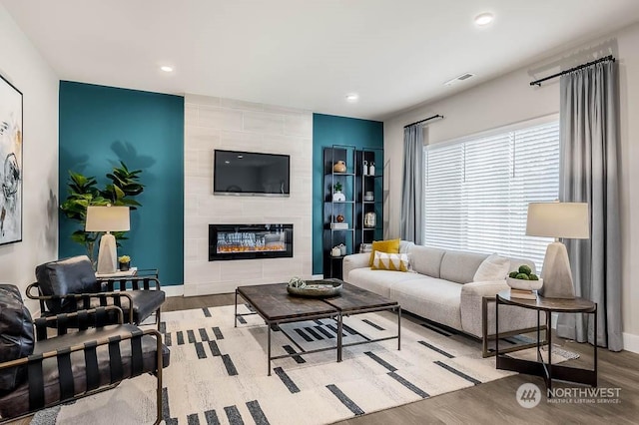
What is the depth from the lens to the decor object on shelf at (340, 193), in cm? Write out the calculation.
Opposite edges: (338, 181), (338, 202)
Physical span parallel to the image plane ≈ 34.6 cm
Span in pixels = 202 − 181 = 21 px
Focal length ≈ 360 px
Depth = focal length × physical span ÷ span in pixels = 360 × 34.6 ÷ 21 = 593.1 cm
